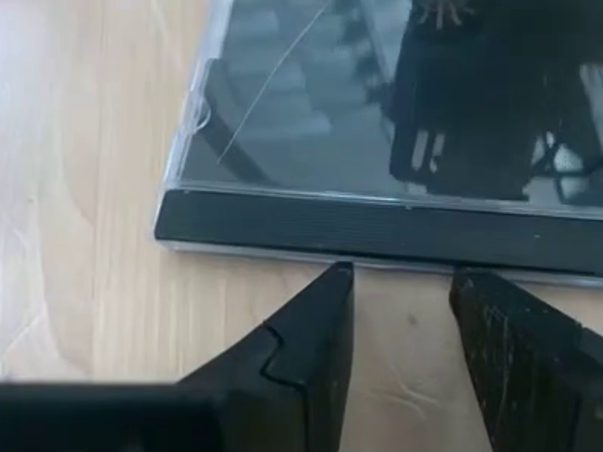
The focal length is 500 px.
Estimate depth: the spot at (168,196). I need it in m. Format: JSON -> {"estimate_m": 0.120}
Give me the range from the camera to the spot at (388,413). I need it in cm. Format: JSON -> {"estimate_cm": 10.1}
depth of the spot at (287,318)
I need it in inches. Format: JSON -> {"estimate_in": 3.1}
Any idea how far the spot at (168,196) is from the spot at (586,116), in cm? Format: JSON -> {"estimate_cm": 10.0}
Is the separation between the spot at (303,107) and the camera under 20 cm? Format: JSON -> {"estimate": true}
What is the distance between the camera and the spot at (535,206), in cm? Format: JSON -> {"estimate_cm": 10.3}
